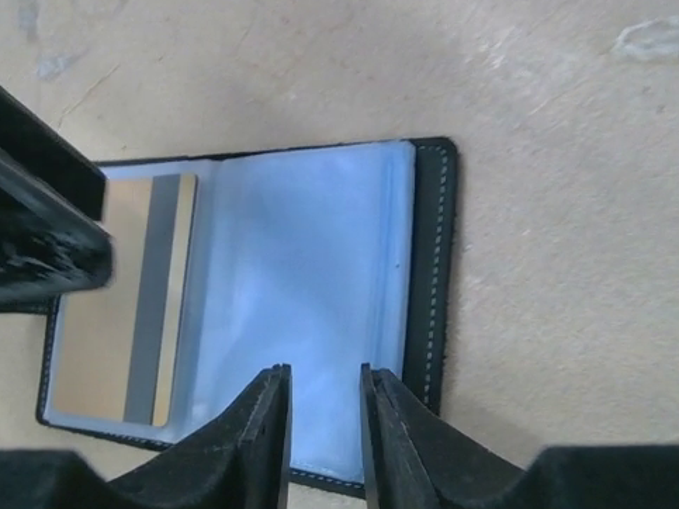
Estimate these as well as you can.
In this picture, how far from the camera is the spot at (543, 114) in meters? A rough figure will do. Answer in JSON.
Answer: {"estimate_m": 0.17}
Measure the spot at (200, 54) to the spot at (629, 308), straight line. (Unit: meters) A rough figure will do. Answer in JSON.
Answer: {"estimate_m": 0.18}
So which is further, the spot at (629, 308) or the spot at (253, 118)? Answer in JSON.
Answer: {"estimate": "spot at (253, 118)"}
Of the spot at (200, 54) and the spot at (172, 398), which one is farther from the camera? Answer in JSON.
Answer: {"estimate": "spot at (200, 54)"}
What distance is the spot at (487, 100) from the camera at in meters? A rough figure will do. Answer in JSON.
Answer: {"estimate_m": 0.18}
